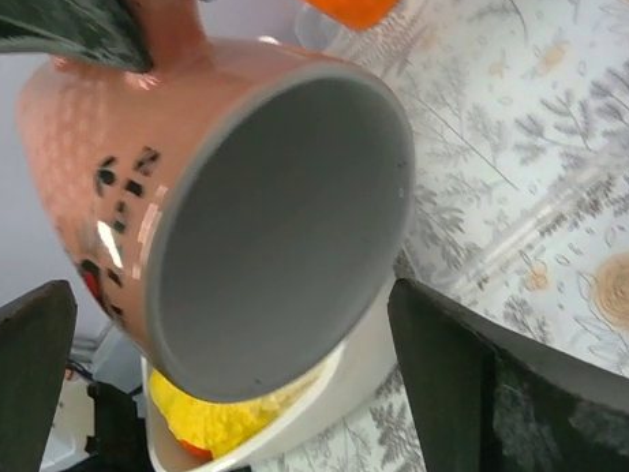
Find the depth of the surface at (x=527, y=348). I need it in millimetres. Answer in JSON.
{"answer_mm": 102}
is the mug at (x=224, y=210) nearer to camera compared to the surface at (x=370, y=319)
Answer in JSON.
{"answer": true}
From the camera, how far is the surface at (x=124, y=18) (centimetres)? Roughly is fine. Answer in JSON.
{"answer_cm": 8}
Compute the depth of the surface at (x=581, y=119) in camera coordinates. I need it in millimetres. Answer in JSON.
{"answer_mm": 364}
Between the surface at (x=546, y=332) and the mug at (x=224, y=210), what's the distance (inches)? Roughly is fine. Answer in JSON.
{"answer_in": 11}
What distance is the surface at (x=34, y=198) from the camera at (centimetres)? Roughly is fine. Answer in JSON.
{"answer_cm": 69}
